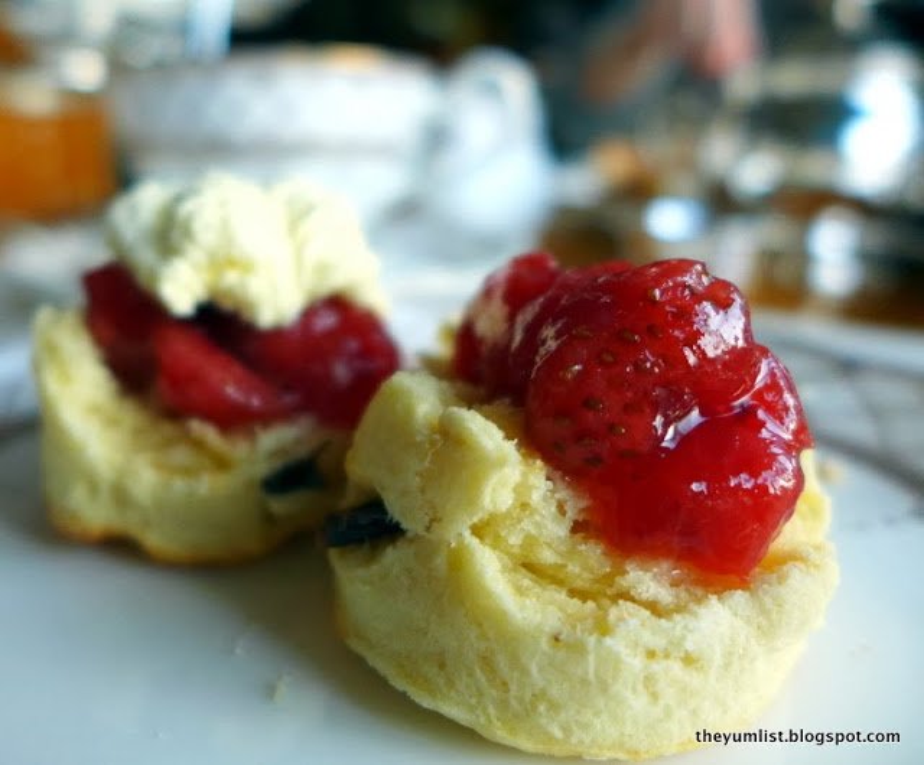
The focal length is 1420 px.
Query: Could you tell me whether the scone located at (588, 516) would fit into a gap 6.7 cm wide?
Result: Yep.
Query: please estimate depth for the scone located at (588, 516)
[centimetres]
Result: It's roughly 14.9 cm from the lens.
